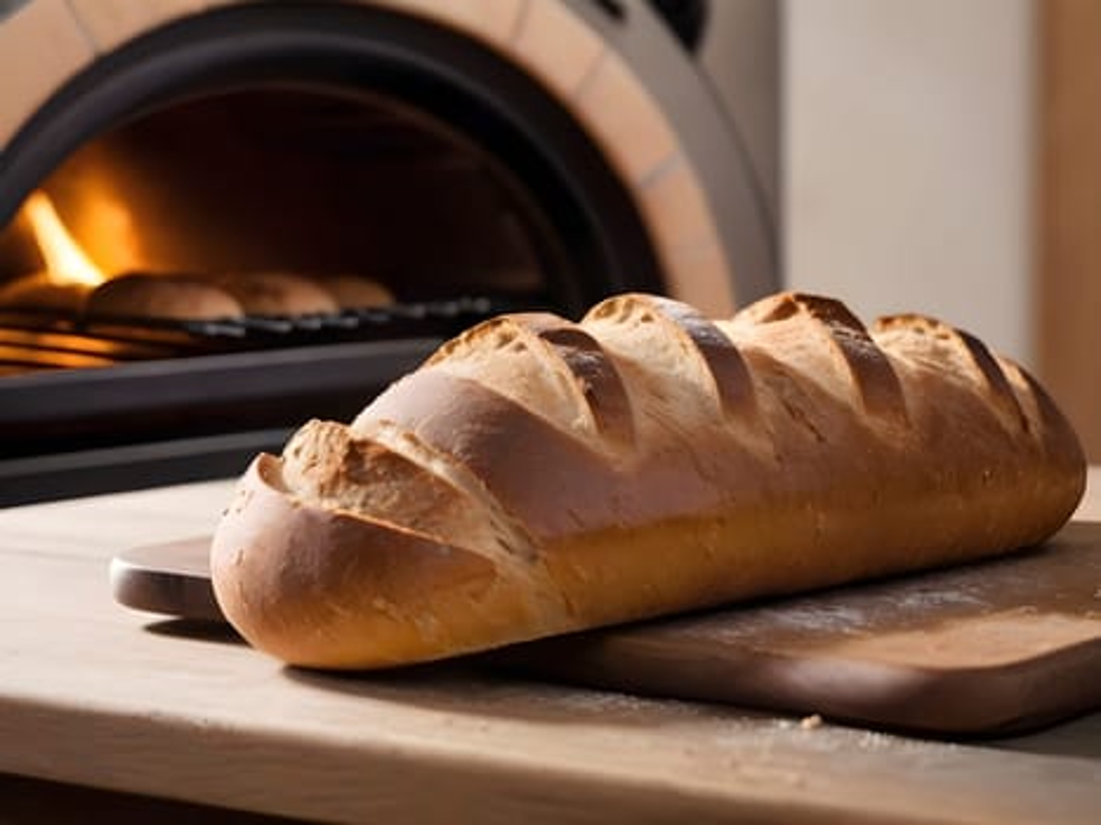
From the image, the width of the loaf of bread near (637, 479) is estimated at 10.6 cm.
The camera is separated from the loaf of bread near (637, 479) by 114.8 cm.
